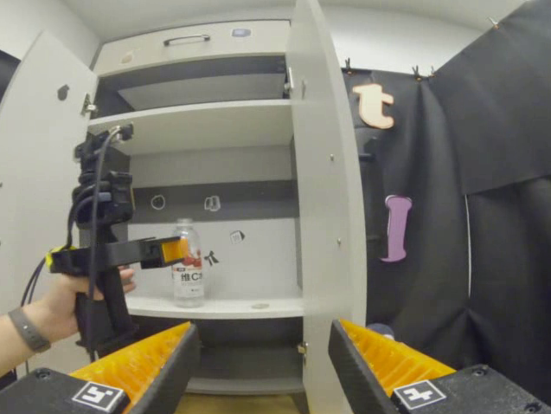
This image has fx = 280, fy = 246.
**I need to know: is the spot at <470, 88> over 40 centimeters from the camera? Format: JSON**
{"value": true}

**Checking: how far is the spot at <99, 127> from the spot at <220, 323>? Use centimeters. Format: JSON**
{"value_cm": 70.7}

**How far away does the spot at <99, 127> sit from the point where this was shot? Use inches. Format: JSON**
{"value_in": 20.7}

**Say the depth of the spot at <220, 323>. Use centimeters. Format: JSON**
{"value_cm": 77.5}

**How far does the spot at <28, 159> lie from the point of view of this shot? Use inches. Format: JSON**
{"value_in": 12.7}

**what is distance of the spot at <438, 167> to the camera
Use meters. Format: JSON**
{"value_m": 1.058}

